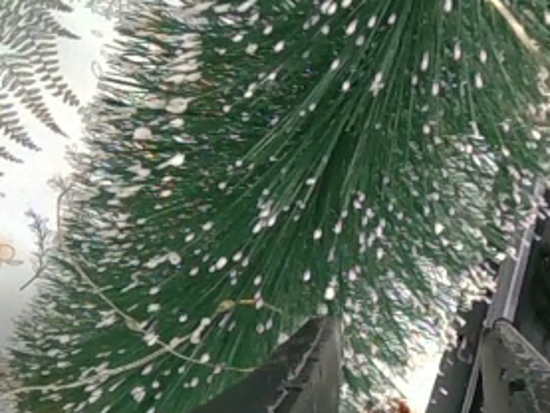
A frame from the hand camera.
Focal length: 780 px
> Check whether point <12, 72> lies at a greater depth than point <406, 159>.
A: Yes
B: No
A
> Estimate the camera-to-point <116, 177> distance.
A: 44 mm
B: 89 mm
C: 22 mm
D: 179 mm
D
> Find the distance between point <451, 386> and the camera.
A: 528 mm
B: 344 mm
A
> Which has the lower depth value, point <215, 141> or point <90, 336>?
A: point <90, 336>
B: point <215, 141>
B
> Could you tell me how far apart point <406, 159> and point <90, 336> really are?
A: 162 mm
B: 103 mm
B
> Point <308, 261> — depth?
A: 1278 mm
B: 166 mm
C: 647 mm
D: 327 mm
B
